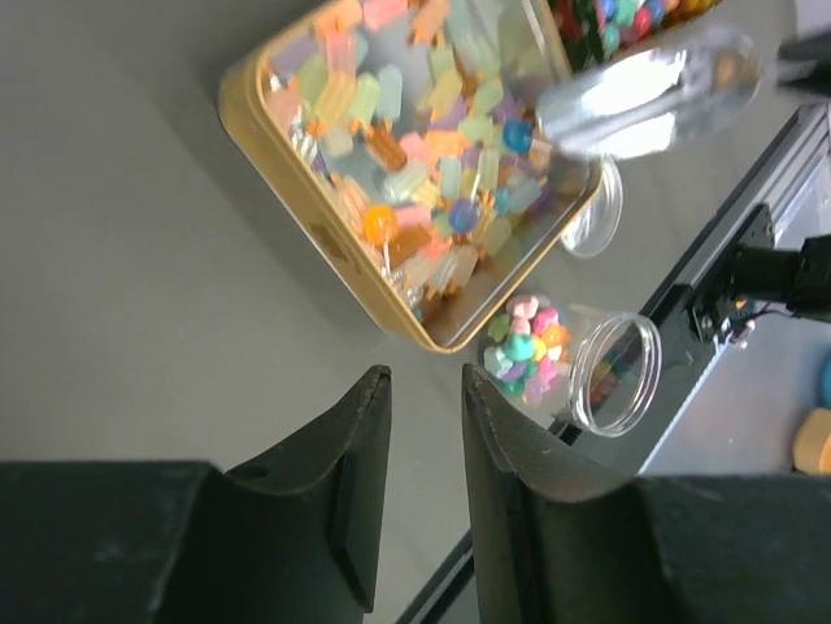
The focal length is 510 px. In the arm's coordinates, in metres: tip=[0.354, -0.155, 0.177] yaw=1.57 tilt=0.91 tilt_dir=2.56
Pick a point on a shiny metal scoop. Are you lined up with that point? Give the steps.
Shiny metal scoop: pixel (670, 94)
Going straight down, the gripper lands at: (259, 313)
Offset right in the picture ~ 0.183 m
Offset up in the picture ~ 0.114 m
Picture right, in the arm's axes = (cos(yaw), sin(yaw)) = (cos(1.57), sin(1.57)) = (0.001, 1.000)
Picture up, in the arm's axes = (-sin(yaw), cos(yaw)) = (-1.000, 0.001)
Move = offset right * picture right + offset up * picture up = 0.183 * (0.001, 1.000) + 0.114 * (-1.000, 0.001) = (-0.114, 0.183) m
Target = tip + move = (0.354, -0.155) + (-0.114, 0.183) = (0.240, 0.028) m
Length of the move = sqrt((-0.114)**2 + 0.183**2) = 0.216 m
Lined up (within 0.02 m)? 0.216 >= 0.02, so no
